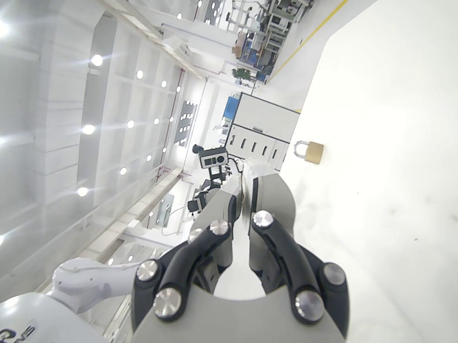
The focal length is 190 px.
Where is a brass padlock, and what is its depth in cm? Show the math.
Pixel: (314, 150)
Edge pixels: (305, 160), (310, 141)
Size in the image = sqrt((310 - 305)**2 + (160 - 141)**2) = 20 px
True size ~ 4.3 cm
Distance from the camera = focal length * true size / size in the image = 190 * 4.3 / 20 = 40.9 cm
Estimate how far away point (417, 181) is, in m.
0.190
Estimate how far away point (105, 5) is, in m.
3.162
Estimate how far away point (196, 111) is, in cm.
687.4
